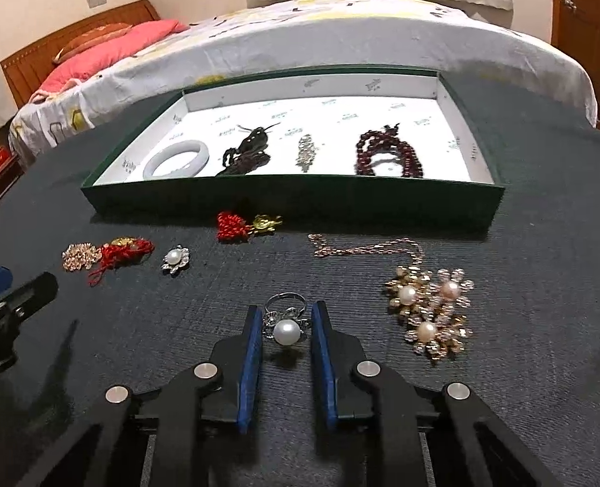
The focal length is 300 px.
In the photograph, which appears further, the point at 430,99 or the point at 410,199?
the point at 430,99

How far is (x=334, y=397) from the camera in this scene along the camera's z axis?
0.234 feet

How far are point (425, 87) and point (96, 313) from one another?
373 mm

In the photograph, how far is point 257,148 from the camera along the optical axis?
9.83 inches

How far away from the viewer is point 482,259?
147 mm

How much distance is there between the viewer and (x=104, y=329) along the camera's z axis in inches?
5.98

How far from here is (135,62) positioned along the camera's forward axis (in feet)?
2.047

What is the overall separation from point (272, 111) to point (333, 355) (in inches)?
11.21

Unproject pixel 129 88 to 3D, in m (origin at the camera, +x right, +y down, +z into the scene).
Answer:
(-0.444, -0.410, 0.605)

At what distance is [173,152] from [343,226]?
20.2cm

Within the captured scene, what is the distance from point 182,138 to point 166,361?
0.843ft

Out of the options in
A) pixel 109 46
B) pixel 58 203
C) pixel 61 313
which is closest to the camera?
pixel 61 313

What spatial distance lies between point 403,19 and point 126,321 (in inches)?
22.97

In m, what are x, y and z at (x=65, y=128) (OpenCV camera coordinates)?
(-0.807, -0.401, 0.728)

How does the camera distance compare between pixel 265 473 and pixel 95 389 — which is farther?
pixel 95 389

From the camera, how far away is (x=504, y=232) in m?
0.156

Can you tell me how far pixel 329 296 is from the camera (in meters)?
0.149

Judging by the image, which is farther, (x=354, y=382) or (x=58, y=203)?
(x=58, y=203)

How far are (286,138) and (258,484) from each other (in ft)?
0.843

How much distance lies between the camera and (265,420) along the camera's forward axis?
112 millimetres

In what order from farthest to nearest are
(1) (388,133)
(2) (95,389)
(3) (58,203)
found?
(3) (58,203), (1) (388,133), (2) (95,389)

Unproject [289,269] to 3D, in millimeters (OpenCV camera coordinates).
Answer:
(-6, 15, 165)

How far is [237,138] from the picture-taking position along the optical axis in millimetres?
274
